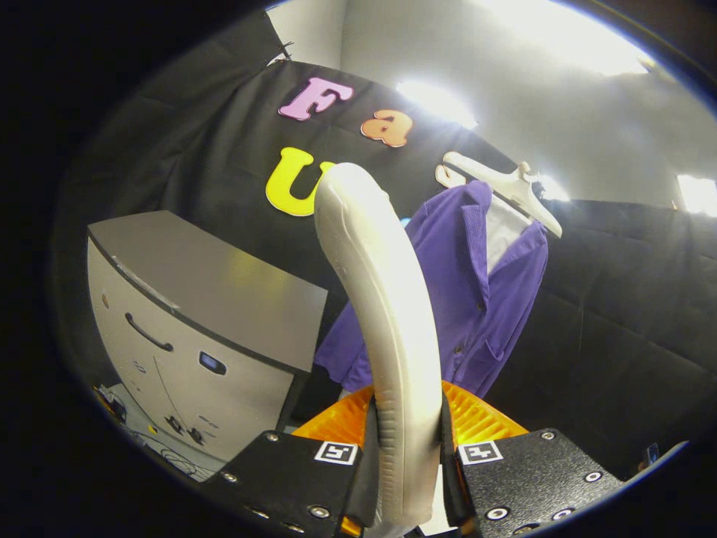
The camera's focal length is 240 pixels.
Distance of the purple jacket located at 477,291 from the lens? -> 0.451 m.
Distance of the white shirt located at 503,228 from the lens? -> 0.464 m.
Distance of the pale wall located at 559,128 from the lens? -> 0.763 m.
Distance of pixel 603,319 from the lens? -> 0.478 m.
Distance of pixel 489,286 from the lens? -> 0.444 m.
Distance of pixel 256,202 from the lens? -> 0.936 m.
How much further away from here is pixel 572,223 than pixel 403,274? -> 0.668 m.
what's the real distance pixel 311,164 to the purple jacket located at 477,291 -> 0.874 m.
